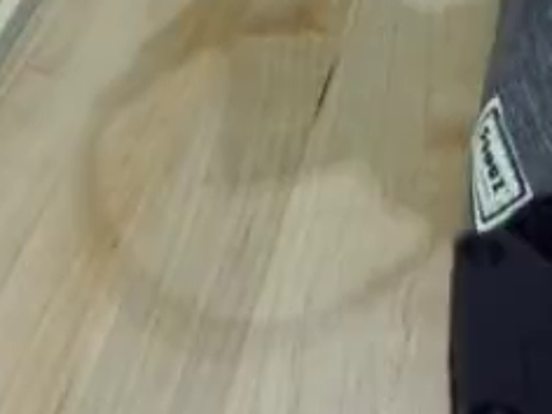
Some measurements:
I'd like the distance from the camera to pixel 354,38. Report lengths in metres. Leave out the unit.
0.354

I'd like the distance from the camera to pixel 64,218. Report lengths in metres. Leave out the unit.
0.328

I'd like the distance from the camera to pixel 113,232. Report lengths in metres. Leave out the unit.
0.318

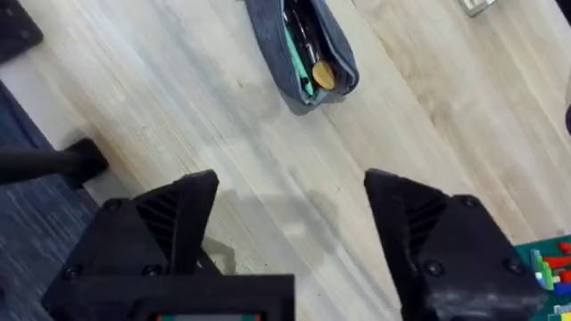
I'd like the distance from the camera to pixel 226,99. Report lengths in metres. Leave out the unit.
0.445

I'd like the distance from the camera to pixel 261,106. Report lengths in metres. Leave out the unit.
0.454

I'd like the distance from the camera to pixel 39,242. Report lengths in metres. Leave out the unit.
1.141

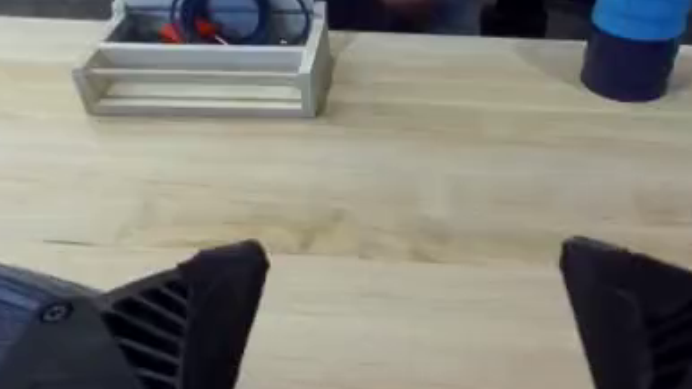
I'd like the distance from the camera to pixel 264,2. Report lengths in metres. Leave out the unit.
0.563

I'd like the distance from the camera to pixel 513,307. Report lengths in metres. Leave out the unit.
0.365

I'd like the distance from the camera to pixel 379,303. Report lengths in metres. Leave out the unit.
0.374

